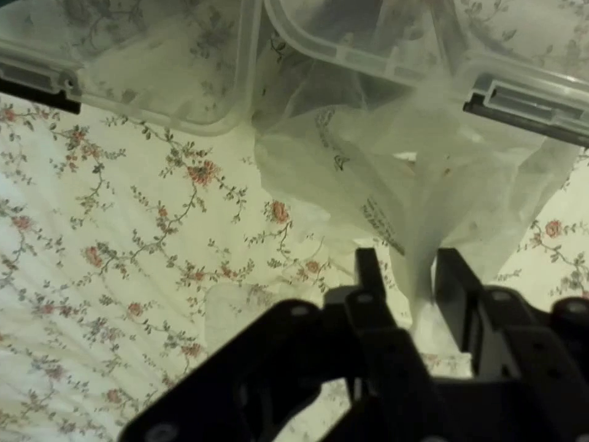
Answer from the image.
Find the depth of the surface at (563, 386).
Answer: 8.1 cm
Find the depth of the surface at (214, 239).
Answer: 67.5 cm
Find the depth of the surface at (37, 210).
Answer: 70.5 cm
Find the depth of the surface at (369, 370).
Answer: 9.0 cm
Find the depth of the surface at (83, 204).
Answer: 68.4 cm
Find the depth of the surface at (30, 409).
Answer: 100.4 cm
